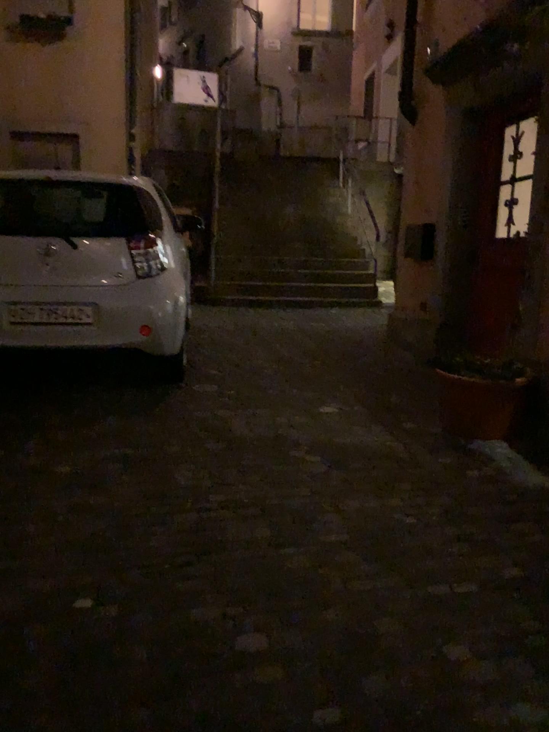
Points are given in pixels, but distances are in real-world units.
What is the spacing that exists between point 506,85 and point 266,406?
8.64 ft

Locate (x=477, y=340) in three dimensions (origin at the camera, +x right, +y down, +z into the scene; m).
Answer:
(1.26, -0.11, 3.73)

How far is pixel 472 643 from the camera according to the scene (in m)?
1.82

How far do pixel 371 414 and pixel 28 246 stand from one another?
2363mm

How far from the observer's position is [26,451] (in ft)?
10.1

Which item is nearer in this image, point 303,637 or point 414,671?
point 414,671

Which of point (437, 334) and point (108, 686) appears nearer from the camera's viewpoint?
point (108, 686)

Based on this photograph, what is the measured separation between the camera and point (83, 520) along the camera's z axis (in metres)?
2.46

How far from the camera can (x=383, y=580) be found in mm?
2111

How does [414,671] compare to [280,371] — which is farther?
[280,371]

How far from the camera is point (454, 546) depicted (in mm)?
2326

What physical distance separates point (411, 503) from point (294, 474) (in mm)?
569

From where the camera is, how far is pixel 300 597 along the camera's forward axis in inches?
79.2

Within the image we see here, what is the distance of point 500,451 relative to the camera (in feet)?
10.5

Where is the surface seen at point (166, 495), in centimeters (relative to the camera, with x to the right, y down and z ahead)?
(-48, 61, 269)

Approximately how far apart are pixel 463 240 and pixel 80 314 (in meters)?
2.86

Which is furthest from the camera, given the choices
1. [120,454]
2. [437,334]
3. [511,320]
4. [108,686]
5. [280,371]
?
[437,334]

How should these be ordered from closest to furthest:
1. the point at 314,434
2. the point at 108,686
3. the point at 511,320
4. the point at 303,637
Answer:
the point at 108,686 → the point at 303,637 → the point at 314,434 → the point at 511,320

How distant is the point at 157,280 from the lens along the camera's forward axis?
3.92 meters

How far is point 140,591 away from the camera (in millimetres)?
2021

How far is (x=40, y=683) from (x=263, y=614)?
67cm

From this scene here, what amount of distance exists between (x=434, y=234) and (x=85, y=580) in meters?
3.91

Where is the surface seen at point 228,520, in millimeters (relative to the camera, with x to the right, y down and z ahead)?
(-184, 669, 2488)
